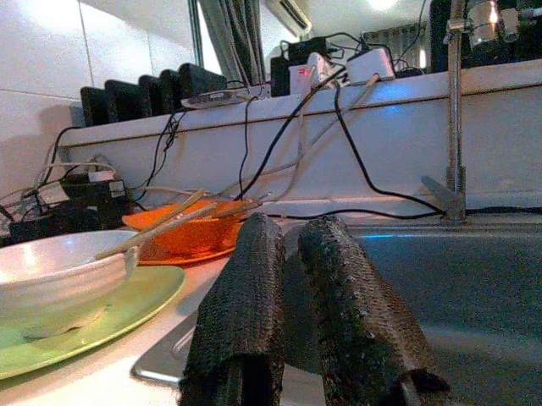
What's the depth of pixel (x=226, y=348) in this frame in millimeters? No need to be exact.
Answer: 58
At what distance from the camera does pixel (x=458, y=109) appear in millimeters? No need to be exact.
Answer: 483
Along the viewing direction, how far away is pixel (x=407, y=329) in millimeters? No need to be exact.
Answer: 61
